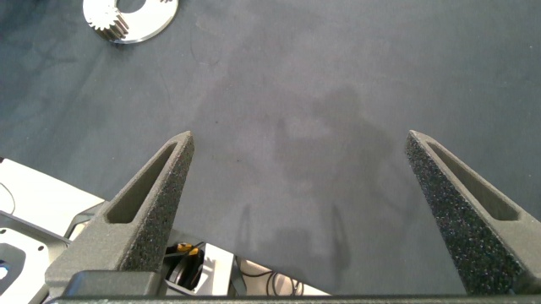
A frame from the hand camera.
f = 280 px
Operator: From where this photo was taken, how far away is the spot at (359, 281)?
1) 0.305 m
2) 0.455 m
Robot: 1) 0.305 m
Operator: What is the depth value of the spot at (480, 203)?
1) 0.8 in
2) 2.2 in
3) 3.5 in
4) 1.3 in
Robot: 3) 3.5 in
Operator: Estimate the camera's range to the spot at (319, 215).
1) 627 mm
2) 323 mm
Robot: 2) 323 mm
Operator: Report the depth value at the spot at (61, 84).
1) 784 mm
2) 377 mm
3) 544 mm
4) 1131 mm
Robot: 2) 377 mm
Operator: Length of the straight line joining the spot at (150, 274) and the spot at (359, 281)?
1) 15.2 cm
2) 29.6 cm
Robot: 2) 29.6 cm
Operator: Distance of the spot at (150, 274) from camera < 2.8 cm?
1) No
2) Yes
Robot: 1) No
